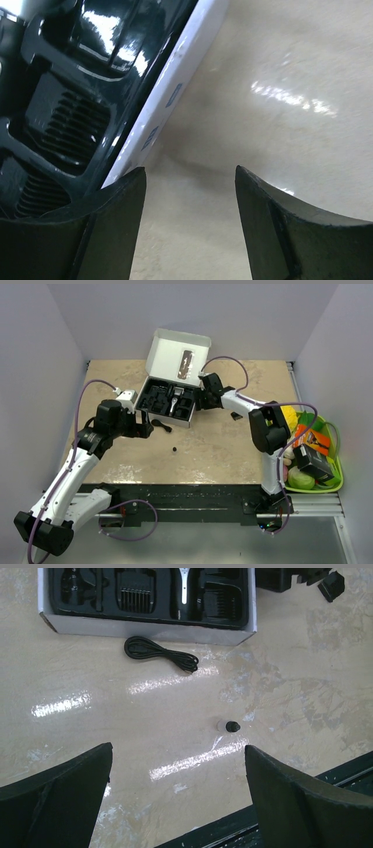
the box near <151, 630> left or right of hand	Left
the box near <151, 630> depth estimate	308 millimeters
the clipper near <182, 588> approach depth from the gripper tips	248 millimeters
